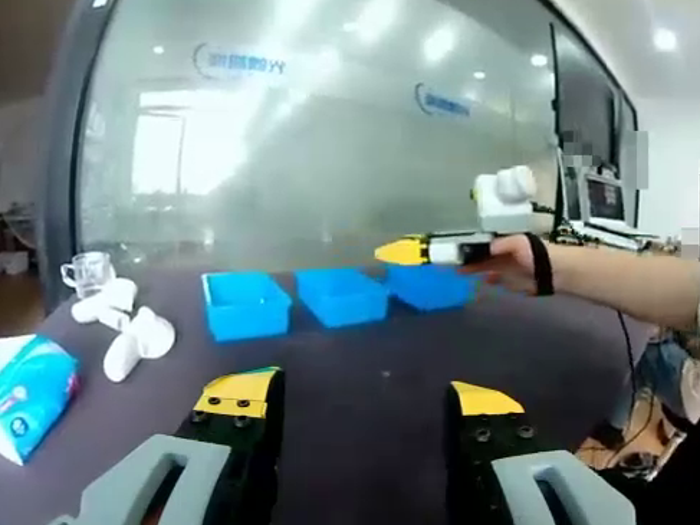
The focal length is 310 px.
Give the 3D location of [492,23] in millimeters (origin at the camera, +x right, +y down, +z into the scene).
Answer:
(597, -1003, 890)

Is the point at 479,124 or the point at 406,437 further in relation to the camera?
the point at 479,124

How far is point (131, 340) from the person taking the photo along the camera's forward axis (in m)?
0.283

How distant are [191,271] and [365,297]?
1.511 feet

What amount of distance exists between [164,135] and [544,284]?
77.8cm

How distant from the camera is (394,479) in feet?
0.606

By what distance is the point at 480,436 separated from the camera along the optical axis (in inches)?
2.75

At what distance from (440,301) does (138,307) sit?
0.550m

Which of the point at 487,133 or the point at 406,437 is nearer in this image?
the point at 406,437

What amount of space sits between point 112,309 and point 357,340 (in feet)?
1.247

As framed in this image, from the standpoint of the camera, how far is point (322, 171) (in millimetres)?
763

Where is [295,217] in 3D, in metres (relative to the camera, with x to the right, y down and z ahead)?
(-0.139, -0.112, 0.762)

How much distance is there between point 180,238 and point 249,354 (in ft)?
1.433

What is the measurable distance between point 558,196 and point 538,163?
39.3 cm

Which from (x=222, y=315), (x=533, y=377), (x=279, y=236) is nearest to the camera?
(x=533, y=377)

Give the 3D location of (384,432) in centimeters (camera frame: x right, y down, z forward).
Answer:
(2.9, 15.1, 24.0)

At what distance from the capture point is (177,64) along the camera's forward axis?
1.737 feet

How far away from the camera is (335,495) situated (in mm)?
169

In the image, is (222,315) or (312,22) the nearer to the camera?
(222,315)

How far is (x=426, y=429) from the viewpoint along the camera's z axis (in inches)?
9.51

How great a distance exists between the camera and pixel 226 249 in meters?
0.705

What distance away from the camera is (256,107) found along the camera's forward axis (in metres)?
0.648

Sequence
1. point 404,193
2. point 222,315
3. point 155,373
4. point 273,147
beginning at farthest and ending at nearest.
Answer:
1. point 404,193
2. point 273,147
3. point 222,315
4. point 155,373
